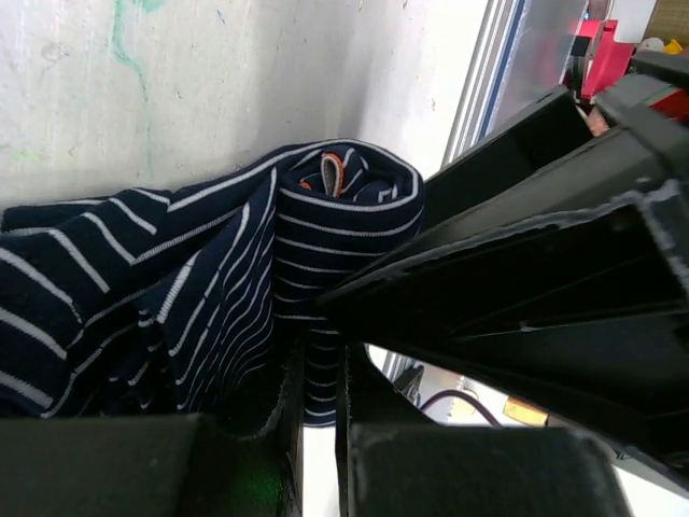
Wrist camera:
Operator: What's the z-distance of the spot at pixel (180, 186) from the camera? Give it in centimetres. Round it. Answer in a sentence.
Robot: Relative to the camera, the spot at pixel (180, 186) sits at a depth of 10 centimetres.
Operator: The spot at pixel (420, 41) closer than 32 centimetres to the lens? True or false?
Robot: true
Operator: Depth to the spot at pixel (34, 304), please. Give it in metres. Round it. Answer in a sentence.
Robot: The spot at pixel (34, 304) is at a depth of 0.07 metres.
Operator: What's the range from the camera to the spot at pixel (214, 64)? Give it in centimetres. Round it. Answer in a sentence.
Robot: The distance from the camera to the spot at pixel (214, 64) is 9 centimetres.
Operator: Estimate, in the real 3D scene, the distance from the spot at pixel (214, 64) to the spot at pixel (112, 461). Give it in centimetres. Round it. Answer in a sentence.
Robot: The vector from the spot at pixel (214, 64) to the spot at pixel (112, 461) has a length of 9 centimetres.
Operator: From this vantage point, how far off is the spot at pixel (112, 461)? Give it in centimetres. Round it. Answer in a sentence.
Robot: Along the camera's viewing axis, the spot at pixel (112, 461) is 3 centimetres out.
